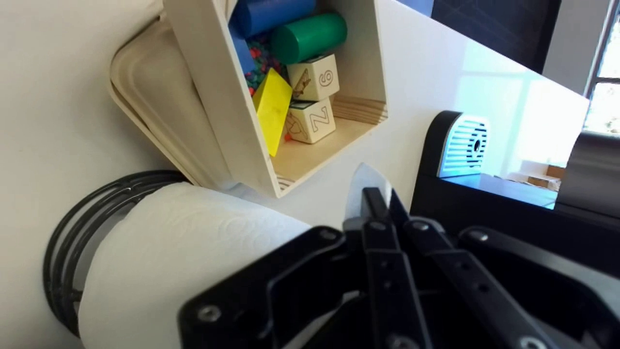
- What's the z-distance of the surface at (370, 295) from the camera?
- approximately 85 mm
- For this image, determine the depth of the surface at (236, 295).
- approximately 92 mm
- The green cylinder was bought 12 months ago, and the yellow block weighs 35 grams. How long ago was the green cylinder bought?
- 12 months ago
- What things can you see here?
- I can see a box of colorful toy blocks, a white paper roll, black wire rings, beige trays and a black gripper on a white surface.
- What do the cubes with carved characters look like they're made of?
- Light-colored wood
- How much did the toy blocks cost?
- The photo doesn't show what the blocks cost, so I can't tell.
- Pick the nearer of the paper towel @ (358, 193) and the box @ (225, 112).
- the paper towel
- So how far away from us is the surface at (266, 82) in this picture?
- approximately 272 mm
